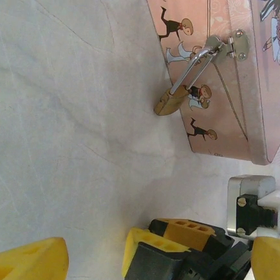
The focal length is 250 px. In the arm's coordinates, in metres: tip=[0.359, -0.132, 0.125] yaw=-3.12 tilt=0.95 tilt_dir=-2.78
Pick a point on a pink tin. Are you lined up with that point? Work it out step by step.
Pink tin: pixel (244, 84)
Going straight down, the gripper lands at: (25, 195)
Offset right in the picture ≈ 0.140 m
Offset up in the picture ≈ 0.071 m
Picture right, in the arm's axes = (cos(yaw), sin(yaw)) = (cos(-3.12), sin(-3.12)) = (-1.000, -0.022)
Picture up, in the arm's axes = (-sin(yaw), cos(yaw)) = (0.022, -1.000)
Move = offset right × picture right + offset up × picture up = 0.140 × (-1.000, -0.022) + 0.071 × (0.022, -1.000) = (-0.138, -0.074) m
Target = tip + move = (0.359, -0.132) + (-0.138, -0.074) = (0.221, -0.206) m
Distance to move = √((-0.138)² + (-0.074)²) = 0.157 m
Lined up (within 0.02 m)? 0.157 ≥ 0.02, so no
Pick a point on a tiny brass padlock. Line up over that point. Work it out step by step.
Tiny brass padlock: pixel (170, 102)
Going straight down, the gripper lands at: (25, 195)
Offset right in the picture ≈ 0.117 m
Offset up in the picture ≈ 0.058 m
Picture right, in the arm's axes = (cos(yaw), sin(yaw)) = (cos(-3.12), sin(-3.12)) = (-1.000, -0.022)
Picture up, in the arm's axes = (-sin(yaw), cos(yaw)) = (0.022, -1.000)
Move = offset right × picture right + offset up × picture up = 0.117 × (-1.000, -0.022) + 0.058 × (0.022, -1.000) = (-0.116, -0.061) m
Target = tip + move = (0.359, -0.132) + (-0.116, -0.061) = (0.243, -0.193) m
Distance to move = √((-0.116)² + (-0.061)²) = 0.131 m
Lined up to begin with (within 0.02 m)? 0.131 ≥ 0.02, so no
